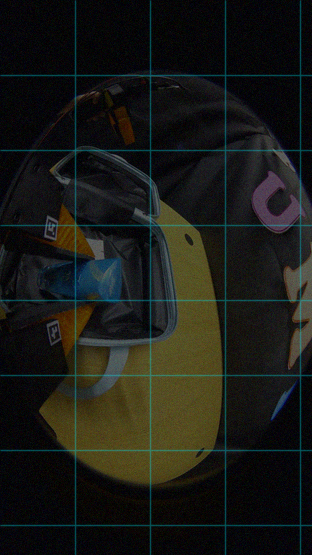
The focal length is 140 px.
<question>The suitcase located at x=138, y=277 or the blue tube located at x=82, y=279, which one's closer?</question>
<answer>the blue tube</answer>
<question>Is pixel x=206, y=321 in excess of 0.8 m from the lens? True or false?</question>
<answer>false</answer>
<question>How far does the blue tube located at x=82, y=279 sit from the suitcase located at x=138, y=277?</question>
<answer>0.165 m</answer>
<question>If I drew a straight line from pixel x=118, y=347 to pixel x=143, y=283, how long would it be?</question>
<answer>0.128 m</answer>
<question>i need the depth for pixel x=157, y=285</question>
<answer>0.236 m</answer>
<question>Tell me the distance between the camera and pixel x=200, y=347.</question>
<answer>0.337 m</answer>
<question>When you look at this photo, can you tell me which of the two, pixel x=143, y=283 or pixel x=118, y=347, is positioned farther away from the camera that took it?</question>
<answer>pixel x=143, y=283</answer>
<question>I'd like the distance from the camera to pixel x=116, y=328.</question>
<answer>0.199 m</answer>
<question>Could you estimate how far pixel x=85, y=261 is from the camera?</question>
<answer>0.118 m</answer>
